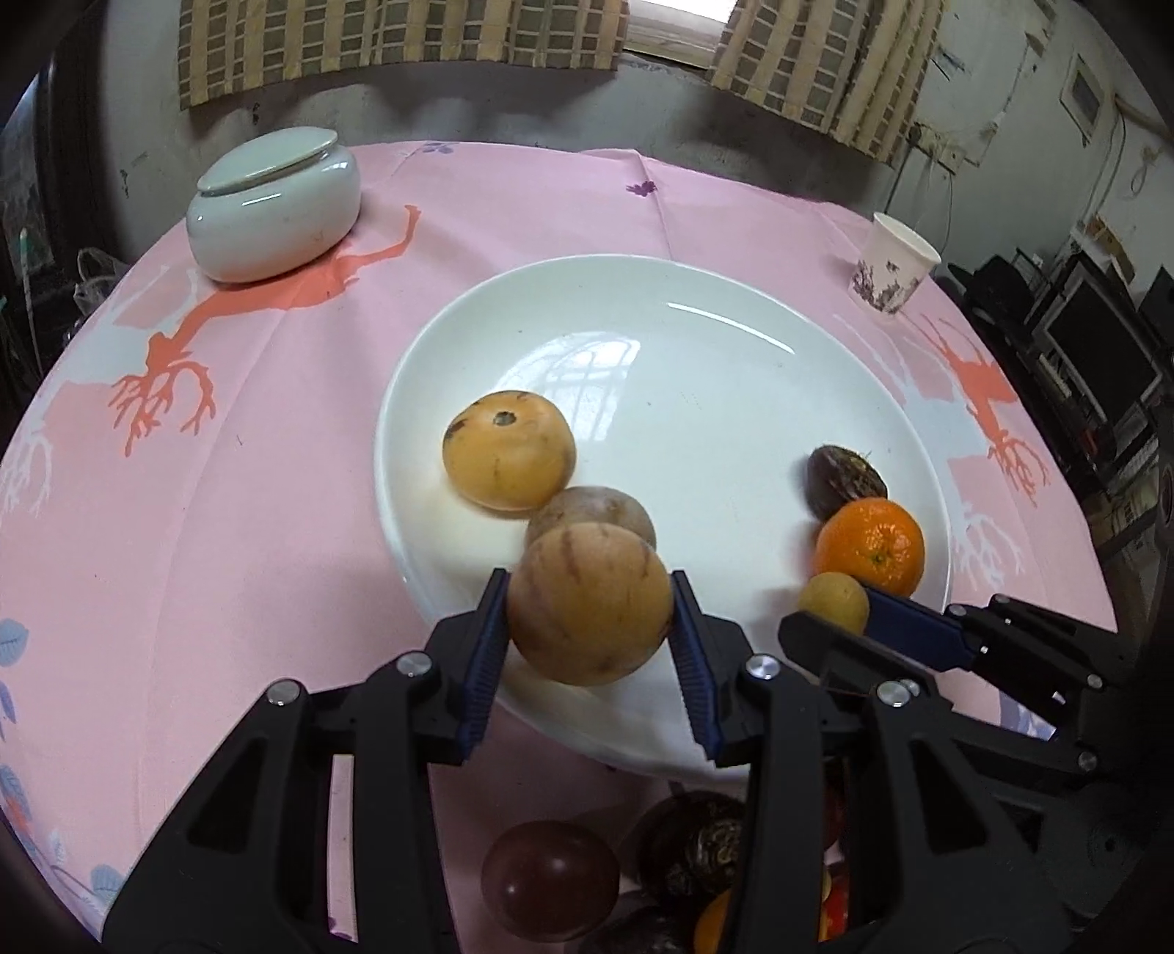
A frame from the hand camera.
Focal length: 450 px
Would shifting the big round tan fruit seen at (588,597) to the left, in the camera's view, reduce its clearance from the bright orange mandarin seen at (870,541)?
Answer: No
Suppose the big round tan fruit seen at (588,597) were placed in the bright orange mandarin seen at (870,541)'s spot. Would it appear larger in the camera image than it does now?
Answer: No
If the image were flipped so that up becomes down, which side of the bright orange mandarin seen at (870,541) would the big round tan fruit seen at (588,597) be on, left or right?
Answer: Left
